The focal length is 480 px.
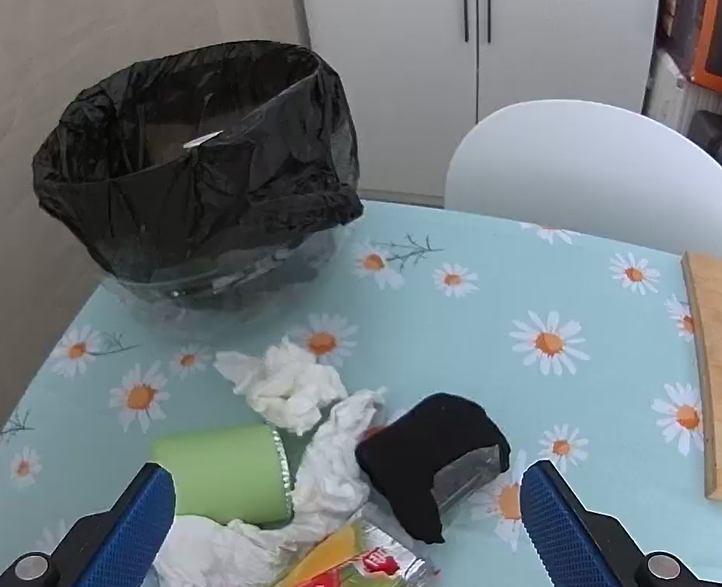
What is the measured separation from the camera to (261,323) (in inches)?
16.01

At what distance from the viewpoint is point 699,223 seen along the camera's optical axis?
44.6 cm

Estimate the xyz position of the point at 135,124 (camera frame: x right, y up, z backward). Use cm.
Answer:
(-21.6, 17.0, -41.2)

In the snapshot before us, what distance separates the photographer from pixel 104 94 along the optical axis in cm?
37.8

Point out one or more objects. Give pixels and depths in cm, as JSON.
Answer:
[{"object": "black sock", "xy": [432, 451], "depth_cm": 26.1}, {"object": "green cup", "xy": [223, 472], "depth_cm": 26.6}, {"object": "white chair", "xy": [592, 172], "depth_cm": 50.5}, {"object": "black bag", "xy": [194, 163], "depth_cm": 25.8}]

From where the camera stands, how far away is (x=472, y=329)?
1.256 ft

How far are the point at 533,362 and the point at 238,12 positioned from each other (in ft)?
3.286

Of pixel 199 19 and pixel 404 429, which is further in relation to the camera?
pixel 199 19

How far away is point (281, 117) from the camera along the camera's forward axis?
0.275 metres

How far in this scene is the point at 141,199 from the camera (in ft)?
0.871

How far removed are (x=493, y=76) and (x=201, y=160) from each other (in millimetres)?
1237

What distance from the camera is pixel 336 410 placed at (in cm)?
31.4

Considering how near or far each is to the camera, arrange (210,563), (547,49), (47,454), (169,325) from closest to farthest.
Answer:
1. (210,563)
2. (47,454)
3. (169,325)
4. (547,49)

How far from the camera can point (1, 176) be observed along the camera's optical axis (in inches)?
19.50

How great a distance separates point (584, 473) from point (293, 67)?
0.395m

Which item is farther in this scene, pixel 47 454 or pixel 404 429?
pixel 47 454

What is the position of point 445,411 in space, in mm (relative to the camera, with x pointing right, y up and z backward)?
(52, -71, -281)

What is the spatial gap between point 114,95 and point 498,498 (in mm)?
465
